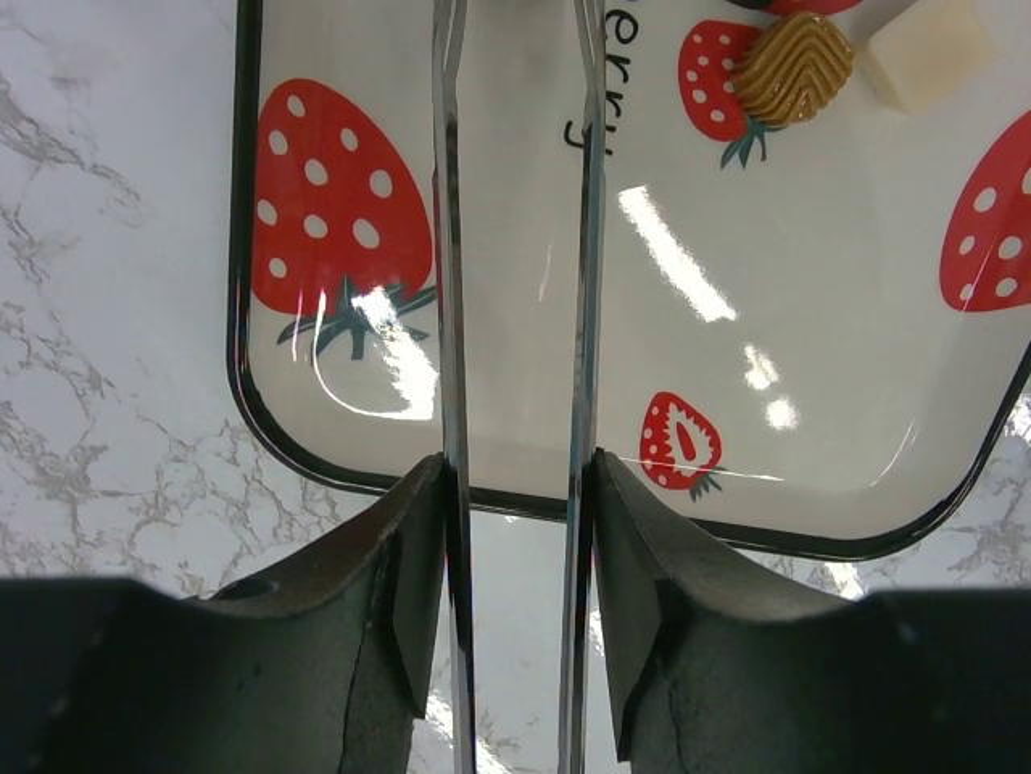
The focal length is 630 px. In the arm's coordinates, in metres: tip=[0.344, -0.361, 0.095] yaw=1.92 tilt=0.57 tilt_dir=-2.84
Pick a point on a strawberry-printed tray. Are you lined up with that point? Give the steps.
Strawberry-printed tray: at (817, 299)
Going straight down, the gripper lands at: (513, 375)
Gap right in the image ≈ 0.105 m
Gap up in the image ≈ 0.026 m
Image right, in the arm's axes = (cos(yaw), sin(yaw)) = (cos(1.92), sin(1.92)) = (-0.342, 0.940)
Image up, in the arm's axes = (-sin(yaw), cos(yaw)) = (-0.940, -0.342)
Move = gap right * image right + gap up * image up = 0.105 * (-0.342, 0.940) + 0.026 * (-0.940, -0.342) = (-0.060, 0.090) m
New position = tip + move = (0.344, -0.361) + (-0.060, 0.090) = (0.284, -0.271) m
Distance to move = sqrt((-0.060)^2 + 0.090^2) = 0.108 m
Lined up (within 0.02 m)? 0.108 >= 0.02, so no
